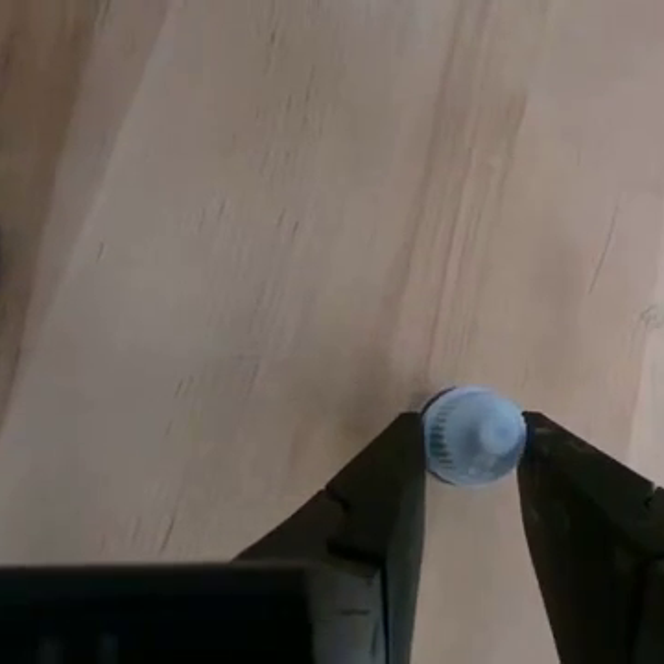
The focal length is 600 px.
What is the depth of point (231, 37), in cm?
13.8
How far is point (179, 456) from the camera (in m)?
0.12
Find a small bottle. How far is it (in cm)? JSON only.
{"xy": [473, 423], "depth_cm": 9.8}
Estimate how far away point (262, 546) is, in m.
0.06
